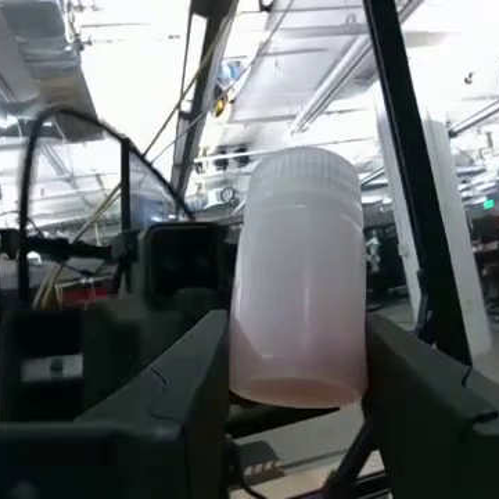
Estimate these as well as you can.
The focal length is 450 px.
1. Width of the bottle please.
1.2 inches
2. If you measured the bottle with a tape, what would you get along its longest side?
2.4 inches
